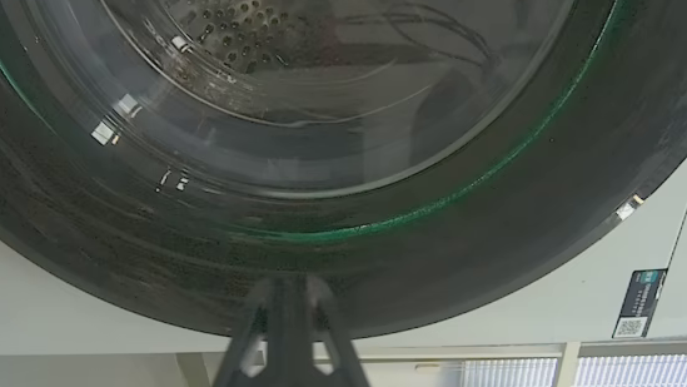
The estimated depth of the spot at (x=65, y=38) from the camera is 36 cm.
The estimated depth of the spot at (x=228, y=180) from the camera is 41 cm.
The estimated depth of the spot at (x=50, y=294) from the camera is 42 cm.
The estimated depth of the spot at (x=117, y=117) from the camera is 38 cm.
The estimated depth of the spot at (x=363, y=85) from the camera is 39 cm.
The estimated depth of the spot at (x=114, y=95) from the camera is 38 cm.
